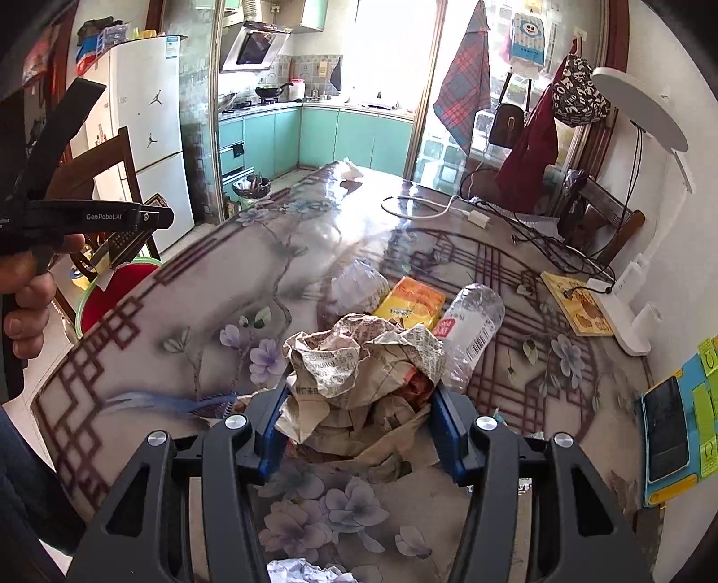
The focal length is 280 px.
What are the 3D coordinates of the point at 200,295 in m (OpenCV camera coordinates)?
(-0.204, -0.009, 0.312)

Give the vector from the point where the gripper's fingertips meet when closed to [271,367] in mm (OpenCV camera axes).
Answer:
(-89, 29, 130)

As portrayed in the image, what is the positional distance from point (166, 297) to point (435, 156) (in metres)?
1.146

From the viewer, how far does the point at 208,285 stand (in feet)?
1.074

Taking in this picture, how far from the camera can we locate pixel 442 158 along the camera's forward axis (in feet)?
3.444

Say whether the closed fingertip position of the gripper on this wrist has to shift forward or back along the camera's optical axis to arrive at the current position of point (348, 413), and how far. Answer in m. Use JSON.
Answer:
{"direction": "back", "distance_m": 0.040}

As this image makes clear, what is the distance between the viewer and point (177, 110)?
1.105 metres

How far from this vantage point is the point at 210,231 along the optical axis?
1.370 feet

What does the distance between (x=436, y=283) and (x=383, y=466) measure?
325mm

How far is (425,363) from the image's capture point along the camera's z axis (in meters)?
0.096

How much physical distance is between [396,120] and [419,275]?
7.932 feet

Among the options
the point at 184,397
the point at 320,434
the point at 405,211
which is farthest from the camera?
the point at 405,211

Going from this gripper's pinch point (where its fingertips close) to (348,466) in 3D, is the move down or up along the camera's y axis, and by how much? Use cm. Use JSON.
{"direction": "down", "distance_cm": 2.5}

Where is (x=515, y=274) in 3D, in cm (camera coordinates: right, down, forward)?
(27.8, -5.0, 43.7)

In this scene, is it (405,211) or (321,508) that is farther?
(405,211)

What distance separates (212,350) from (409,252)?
32.2cm

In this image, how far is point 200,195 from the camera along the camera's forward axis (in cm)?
170.4

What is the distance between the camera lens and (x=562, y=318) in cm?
37.3

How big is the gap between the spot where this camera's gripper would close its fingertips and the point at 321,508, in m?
0.137

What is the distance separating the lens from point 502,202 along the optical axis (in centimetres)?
95.8

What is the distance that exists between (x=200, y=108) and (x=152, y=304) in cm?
173.9

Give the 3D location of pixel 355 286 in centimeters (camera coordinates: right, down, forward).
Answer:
(-0.4, -1.5, 27.3)

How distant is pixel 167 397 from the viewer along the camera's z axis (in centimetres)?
21.3

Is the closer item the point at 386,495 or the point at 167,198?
the point at 386,495

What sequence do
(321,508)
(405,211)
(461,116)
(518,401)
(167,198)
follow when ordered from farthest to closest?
1. (167,198)
2. (461,116)
3. (405,211)
4. (518,401)
5. (321,508)

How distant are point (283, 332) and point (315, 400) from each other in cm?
21.4

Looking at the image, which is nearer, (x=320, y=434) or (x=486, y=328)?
(x=320, y=434)
